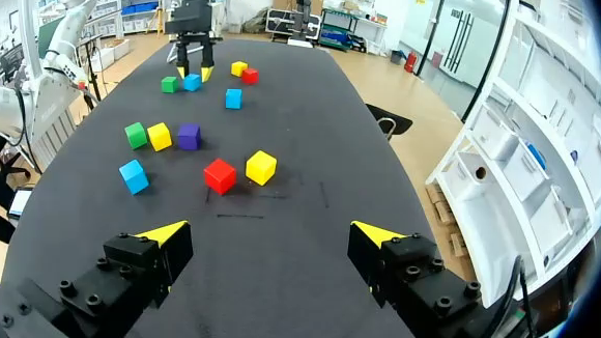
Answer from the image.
Q1. Which half of the photo should I crop off to remove the blue cube @ [132, 171], left or right?
A1. Left.

Q2. Pushed sideways the short way to the frame's border, which border does the purple cube @ [190, 132] hit, left or right?
A2. Left.

Q3. If an object sitting exactly at the photo's centre swapped places with the blue cube @ [132, 171], which way would that object move, left or right?
A3. Left.

Q4. Does nudging the yellow cube @ [261, 166] on its left side, as the camera sees it, move it closer or farther, relative to the green cube @ [137, 134]?
A4. Farther.

